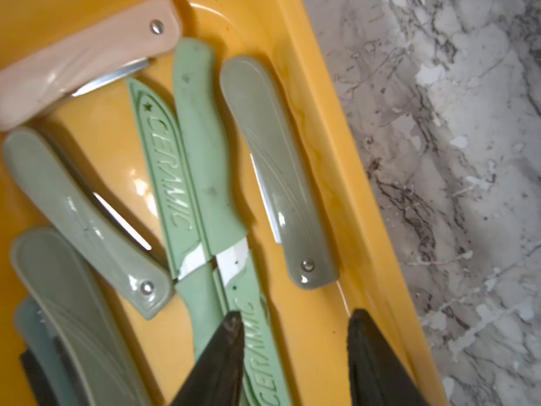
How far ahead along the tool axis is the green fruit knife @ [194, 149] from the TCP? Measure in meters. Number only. 0.048
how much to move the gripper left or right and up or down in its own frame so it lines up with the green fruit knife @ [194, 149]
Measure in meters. left 0.039, then up 0.036
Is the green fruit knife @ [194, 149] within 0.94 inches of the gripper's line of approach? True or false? false
